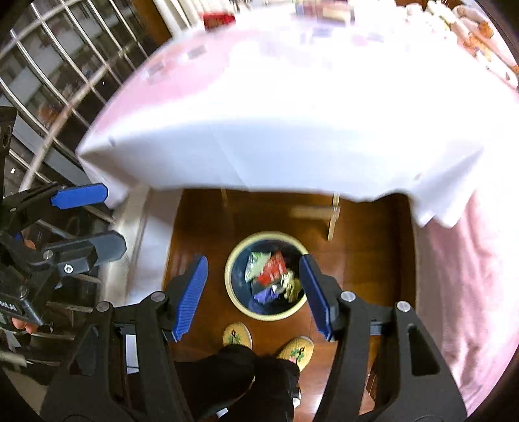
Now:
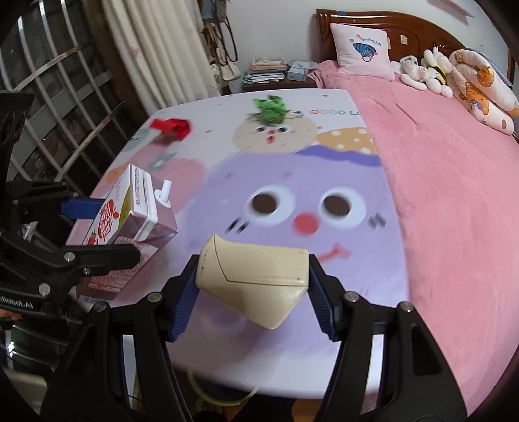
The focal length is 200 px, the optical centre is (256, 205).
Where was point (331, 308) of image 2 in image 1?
on the gripper
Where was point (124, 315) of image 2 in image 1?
on the gripper
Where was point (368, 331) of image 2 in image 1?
on the gripper
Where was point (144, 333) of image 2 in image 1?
on the gripper
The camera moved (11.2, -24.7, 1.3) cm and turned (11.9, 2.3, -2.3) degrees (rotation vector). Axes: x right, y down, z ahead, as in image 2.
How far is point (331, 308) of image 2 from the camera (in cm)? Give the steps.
In image 1: it moves with the camera, so can't triangulate
Depth: about 7.5 cm
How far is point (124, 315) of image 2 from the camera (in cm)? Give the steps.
In image 1: it moves with the camera, so can't triangulate
Depth: about 6.7 cm
